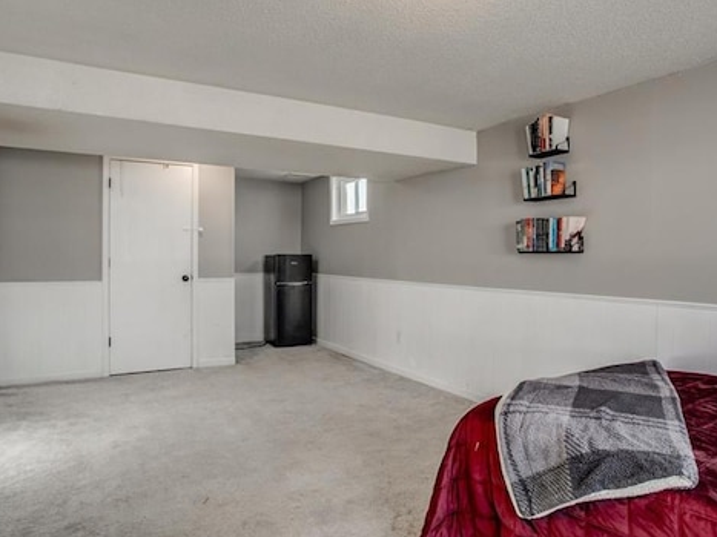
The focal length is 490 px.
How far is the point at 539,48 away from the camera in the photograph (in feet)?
8.00

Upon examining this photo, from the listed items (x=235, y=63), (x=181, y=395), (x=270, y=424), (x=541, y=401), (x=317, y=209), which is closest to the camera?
(x=541, y=401)

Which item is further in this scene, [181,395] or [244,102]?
[181,395]

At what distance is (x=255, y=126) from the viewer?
10.1ft

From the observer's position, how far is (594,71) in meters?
2.73

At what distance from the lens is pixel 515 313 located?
12.2 feet

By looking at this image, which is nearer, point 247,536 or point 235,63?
point 247,536

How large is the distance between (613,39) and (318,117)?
1.79 meters

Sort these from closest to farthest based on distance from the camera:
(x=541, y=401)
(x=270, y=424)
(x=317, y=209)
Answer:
(x=541, y=401) < (x=270, y=424) < (x=317, y=209)

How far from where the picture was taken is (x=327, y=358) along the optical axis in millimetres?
5620

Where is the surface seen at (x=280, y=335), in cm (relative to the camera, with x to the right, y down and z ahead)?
(-100, 84, 621)

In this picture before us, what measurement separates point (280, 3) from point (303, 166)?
2.19 meters

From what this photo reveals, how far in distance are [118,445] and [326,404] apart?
1495 mm

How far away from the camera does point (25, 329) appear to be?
443cm

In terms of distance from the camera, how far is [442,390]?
4340 millimetres

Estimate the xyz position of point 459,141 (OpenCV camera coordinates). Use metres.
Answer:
(0.83, -1.04, 3.94)

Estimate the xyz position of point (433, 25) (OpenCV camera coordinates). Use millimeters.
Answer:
(344, -1116, 2184)

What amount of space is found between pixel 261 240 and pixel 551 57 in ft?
15.7

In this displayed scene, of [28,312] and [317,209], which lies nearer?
[28,312]

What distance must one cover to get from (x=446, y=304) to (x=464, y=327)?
0.96 ft

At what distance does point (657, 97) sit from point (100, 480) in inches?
148

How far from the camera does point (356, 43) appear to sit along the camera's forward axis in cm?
237

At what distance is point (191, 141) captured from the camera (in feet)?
10.7
